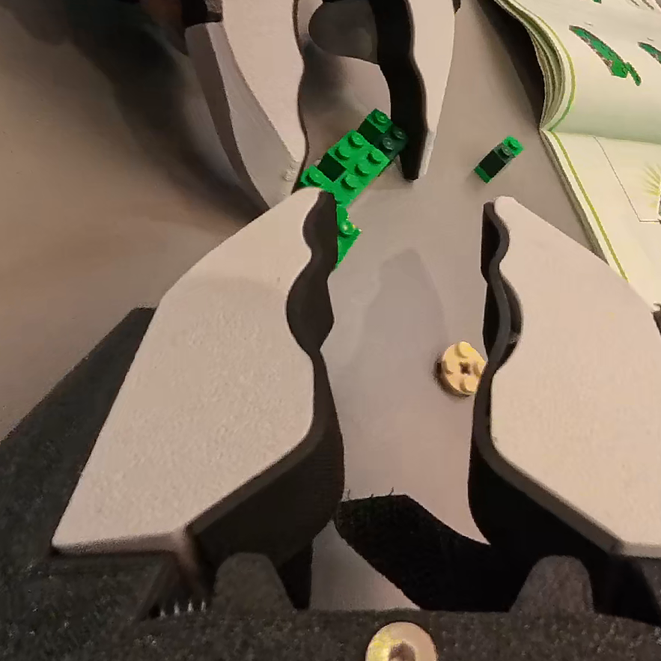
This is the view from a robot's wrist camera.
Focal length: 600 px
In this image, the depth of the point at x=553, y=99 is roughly 24.4 cm.
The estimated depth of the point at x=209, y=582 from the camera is 7.1 cm.
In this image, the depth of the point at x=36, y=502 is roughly 7.3 cm.
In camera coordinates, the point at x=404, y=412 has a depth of 17.3 cm.
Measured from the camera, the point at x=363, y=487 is 16.0 cm away.
